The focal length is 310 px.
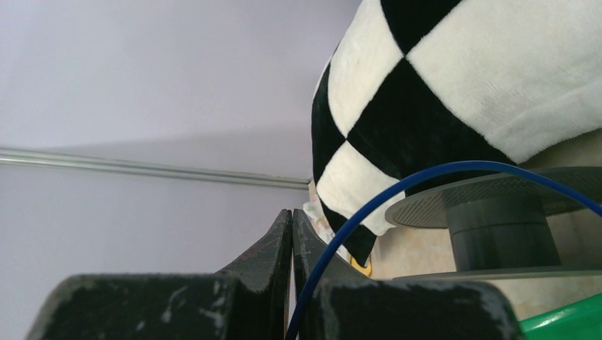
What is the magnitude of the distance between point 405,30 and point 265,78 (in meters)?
0.429

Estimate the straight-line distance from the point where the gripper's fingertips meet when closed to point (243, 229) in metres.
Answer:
0.851

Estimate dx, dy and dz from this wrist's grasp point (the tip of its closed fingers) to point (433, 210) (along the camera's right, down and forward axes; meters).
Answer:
(0.132, 0.016, 0.147)

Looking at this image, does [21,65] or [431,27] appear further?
[21,65]

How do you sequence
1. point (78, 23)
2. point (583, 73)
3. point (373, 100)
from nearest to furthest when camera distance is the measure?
point (583, 73) → point (373, 100) → point (78, 23)

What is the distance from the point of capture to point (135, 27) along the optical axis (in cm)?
55.2

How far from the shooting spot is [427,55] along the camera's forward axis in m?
0.275

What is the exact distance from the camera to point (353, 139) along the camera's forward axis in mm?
403

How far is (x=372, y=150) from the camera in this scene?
1.279ft

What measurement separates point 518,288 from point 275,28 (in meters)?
0.548

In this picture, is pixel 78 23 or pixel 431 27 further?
pixel 78 23

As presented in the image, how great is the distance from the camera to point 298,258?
0.087 meters

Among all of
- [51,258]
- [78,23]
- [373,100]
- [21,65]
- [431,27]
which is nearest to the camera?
[431,27]

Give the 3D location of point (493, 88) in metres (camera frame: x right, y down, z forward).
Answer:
(0.163, -0.070, 0.257)

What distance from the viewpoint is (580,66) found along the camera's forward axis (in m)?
0.217

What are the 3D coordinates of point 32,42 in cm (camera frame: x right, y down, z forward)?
(-50.3, -24.3, 56.8)

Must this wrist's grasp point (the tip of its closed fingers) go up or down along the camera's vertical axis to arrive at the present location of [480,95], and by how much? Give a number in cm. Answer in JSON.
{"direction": "up", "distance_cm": 8.7}

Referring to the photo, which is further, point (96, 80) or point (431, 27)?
point (96, 80)

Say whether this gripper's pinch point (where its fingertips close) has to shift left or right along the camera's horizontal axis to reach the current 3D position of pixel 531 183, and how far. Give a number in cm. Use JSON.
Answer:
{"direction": "right", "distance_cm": 17.8}

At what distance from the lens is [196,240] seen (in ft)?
2.962

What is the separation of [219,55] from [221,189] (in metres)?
0.494

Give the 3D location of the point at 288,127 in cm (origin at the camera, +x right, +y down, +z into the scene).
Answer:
(-3.4, -12.0, 83.0)

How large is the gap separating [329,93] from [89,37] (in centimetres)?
47.2

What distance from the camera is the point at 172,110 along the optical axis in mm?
744

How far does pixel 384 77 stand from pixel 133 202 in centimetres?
83.5

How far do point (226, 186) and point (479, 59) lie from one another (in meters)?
0.870

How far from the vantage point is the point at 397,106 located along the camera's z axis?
32.3 centimetres
